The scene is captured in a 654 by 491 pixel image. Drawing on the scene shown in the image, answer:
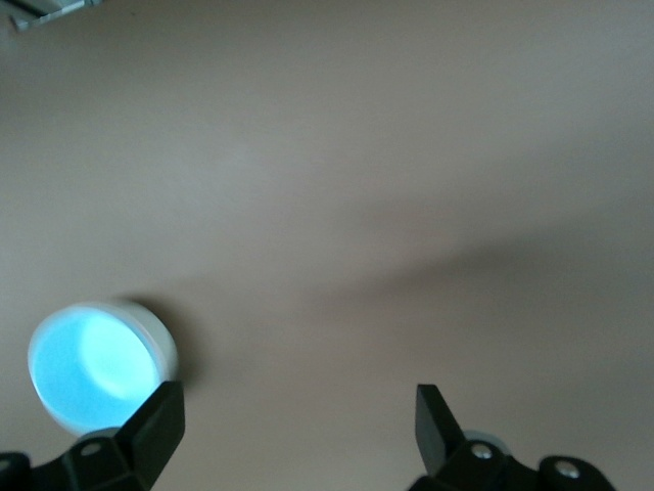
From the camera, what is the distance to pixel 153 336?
37.3cm

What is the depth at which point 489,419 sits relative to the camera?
400 mm

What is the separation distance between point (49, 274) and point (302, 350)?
277mm

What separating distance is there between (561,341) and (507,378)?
0.064m

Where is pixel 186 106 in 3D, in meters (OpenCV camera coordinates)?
(-0.136, -0.133, 0.373)

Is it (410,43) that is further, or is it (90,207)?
(90,207)

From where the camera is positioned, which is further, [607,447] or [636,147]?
[607,447]

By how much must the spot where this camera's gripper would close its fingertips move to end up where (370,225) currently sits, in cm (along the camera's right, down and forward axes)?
(5.0, -8.0, 21.4)

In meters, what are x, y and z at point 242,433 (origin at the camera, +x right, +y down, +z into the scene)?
(-0.094, 0.200, 0.423)

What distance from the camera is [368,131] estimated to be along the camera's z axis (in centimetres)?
36.4

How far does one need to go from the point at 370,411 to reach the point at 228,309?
0.181 metres

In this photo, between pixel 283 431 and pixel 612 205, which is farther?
pixel 283 431

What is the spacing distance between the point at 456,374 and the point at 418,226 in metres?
0.155

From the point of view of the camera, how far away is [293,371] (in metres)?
0.408

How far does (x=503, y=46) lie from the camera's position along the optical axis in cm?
34.4

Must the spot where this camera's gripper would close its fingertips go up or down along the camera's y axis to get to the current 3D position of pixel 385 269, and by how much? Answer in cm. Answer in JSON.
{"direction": "up", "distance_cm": 3.8}

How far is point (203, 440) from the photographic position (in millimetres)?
428

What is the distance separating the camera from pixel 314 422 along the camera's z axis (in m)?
0.415

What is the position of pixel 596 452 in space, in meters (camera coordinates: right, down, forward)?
(0.271, 0.209, 0.398)

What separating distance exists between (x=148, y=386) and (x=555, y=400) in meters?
0.412

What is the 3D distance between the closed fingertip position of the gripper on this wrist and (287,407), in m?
0.276

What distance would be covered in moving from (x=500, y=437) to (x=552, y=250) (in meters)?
0.199

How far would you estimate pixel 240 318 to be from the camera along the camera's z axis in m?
0.403

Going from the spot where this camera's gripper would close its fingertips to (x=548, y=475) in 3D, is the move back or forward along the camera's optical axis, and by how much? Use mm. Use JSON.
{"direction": "back", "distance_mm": 70}

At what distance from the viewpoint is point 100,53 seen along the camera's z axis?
37.1cm
